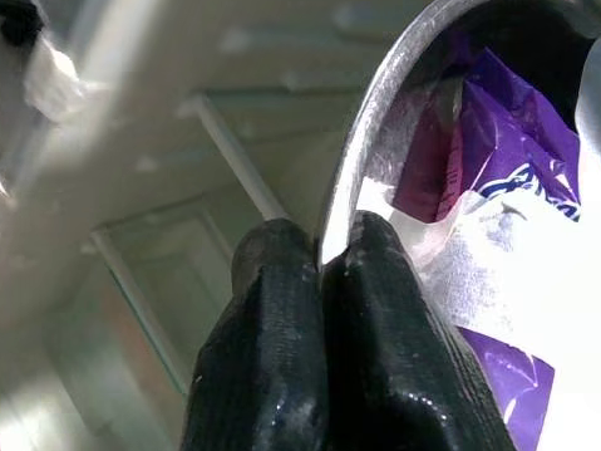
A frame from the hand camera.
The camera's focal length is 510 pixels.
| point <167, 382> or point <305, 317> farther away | Point <167, 382>. |
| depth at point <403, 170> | 12.9 cm. |
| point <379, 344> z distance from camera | 6.2 cm. |
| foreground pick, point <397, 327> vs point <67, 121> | Point <397, 327>. |
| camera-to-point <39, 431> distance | 52.3 cm. |
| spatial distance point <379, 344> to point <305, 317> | 1.0 cm. |
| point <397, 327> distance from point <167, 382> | 40.4 cm. |
